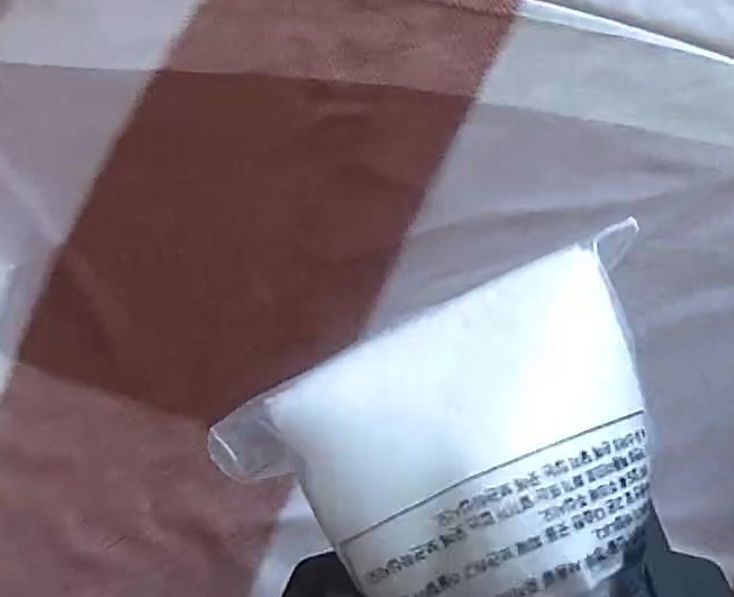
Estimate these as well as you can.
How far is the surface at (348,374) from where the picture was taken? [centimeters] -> Its depth is about 9.9 centimetres.
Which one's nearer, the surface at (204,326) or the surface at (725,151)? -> the surface at (725,151)
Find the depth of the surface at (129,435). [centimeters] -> Around 18.9 centimetres.
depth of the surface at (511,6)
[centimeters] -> Around 18.9 centimetres.
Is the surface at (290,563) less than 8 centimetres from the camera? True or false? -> False
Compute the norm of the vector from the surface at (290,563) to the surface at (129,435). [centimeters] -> It's about 5.9 centimetres.
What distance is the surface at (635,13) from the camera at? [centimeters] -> Roughly 17.8 centimetres from the viewpoint.
